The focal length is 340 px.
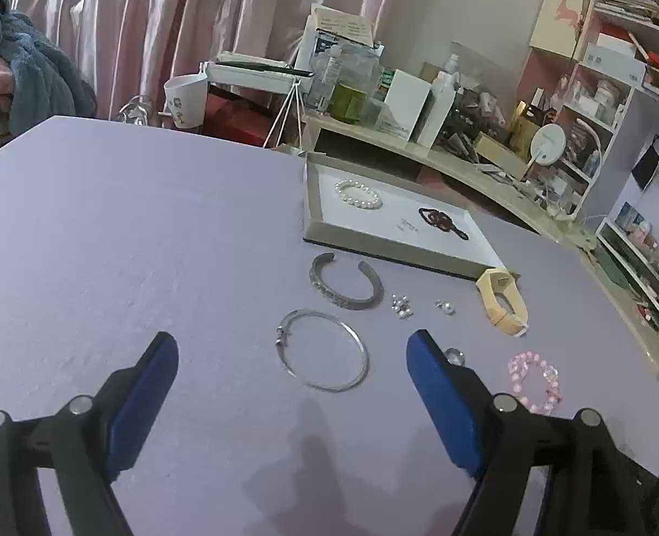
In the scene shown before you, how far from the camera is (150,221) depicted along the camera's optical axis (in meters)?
0.287

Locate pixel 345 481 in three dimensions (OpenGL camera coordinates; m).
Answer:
(0.013, -0.128, -0.173)

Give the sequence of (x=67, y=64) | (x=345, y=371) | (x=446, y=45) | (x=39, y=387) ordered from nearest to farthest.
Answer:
1. (x=39, y=387)
2. (x=345, y=371)
3. (x=67, y=64)
4. (x=446, y=45)

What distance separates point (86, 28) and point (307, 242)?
112.6cm

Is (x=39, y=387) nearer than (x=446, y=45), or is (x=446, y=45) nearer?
(x=39, y=387)

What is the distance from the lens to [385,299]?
12.43 inches

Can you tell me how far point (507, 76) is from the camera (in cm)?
108.9

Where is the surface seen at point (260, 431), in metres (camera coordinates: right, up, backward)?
(-0.039, -0.099, -0.182)

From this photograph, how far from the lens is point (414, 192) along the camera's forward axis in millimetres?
522

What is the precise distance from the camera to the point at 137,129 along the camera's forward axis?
42.7 centimetres

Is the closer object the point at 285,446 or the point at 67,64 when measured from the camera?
the point at 285,446

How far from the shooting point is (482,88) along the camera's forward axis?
108.1 centimetres

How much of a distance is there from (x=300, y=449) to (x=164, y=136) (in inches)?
18.06

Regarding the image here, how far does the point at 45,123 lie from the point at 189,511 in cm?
58.2

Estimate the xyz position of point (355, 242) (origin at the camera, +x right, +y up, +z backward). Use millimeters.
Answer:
(27, 26, -346)

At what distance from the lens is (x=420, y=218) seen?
483 millimetres

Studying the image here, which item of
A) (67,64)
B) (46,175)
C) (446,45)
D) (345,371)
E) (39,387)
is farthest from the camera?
(446,45)

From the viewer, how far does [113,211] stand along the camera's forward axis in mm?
277

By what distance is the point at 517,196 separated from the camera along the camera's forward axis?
942mm

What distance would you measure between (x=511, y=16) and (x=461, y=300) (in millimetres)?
1351

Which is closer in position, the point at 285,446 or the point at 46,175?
the point at 285,446

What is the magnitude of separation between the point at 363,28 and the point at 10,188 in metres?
0.966

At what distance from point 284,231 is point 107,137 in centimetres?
31.2
